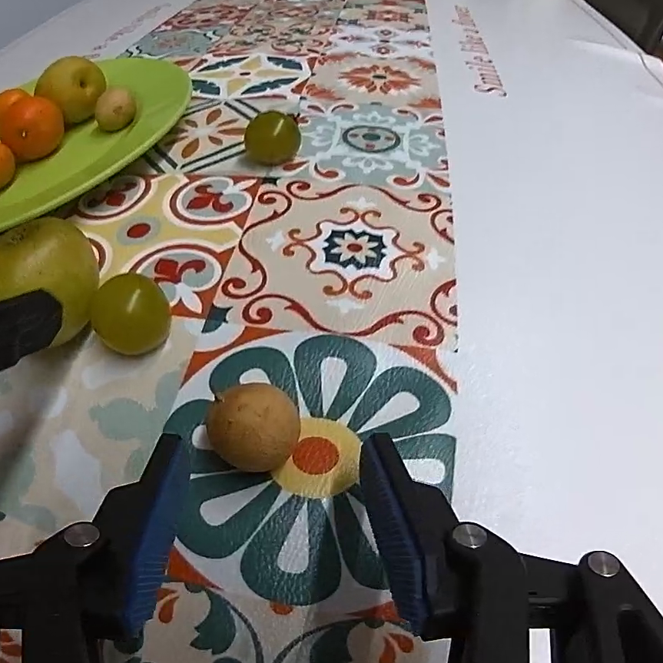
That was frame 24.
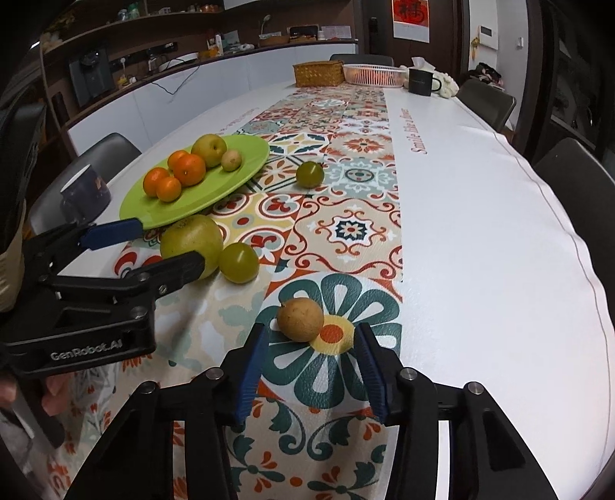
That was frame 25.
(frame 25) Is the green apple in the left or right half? left
